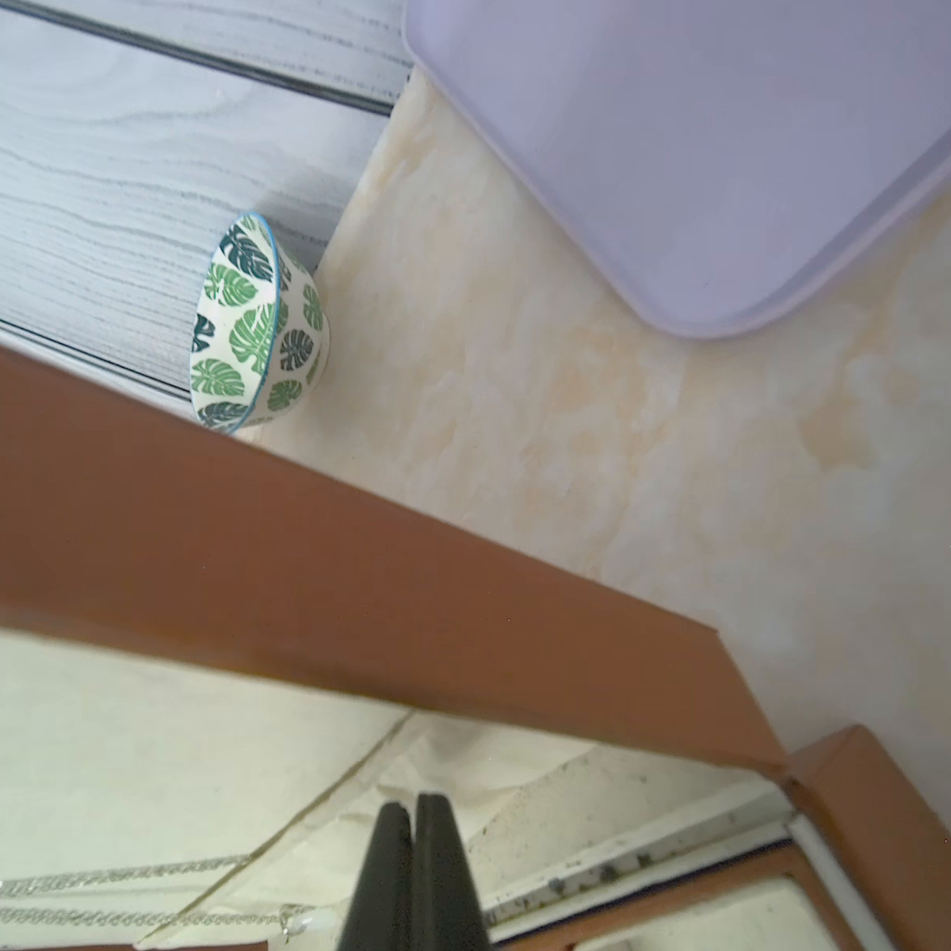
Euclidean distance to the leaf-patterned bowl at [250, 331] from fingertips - 322 millimeters
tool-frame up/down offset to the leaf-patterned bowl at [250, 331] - 27 millimeters up
